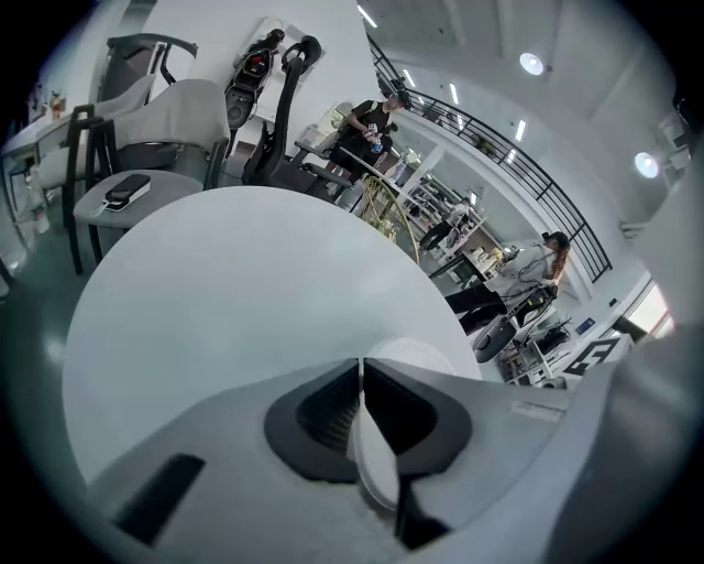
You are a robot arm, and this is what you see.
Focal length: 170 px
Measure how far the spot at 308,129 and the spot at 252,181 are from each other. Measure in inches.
roughly 99.9 in
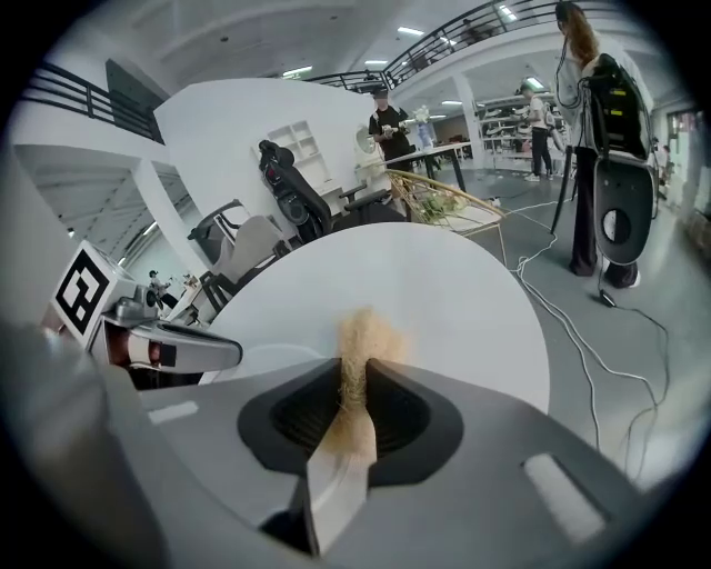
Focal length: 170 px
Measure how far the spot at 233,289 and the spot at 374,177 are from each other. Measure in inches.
roughly 114.2 in
